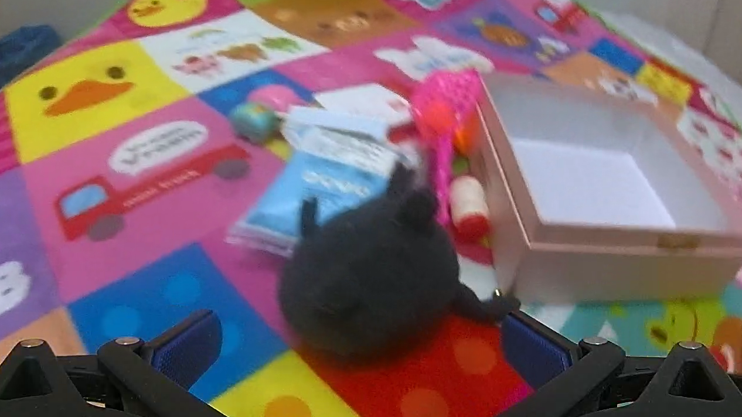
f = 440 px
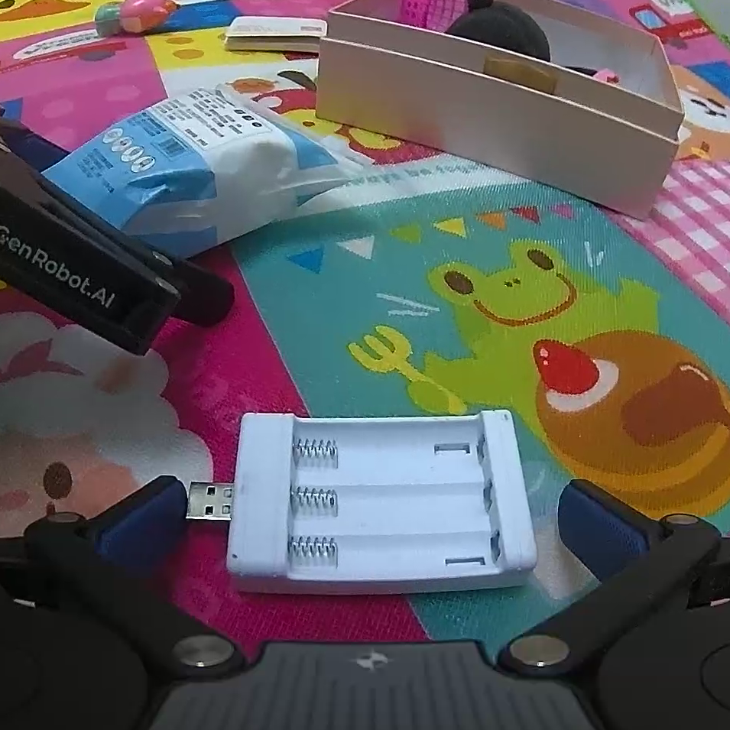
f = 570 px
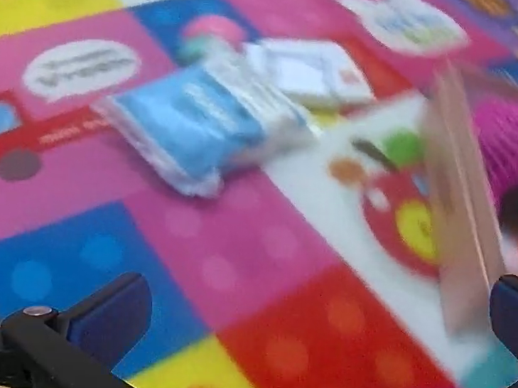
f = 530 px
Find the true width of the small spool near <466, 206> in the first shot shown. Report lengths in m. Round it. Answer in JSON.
{"result_m": 0.03}
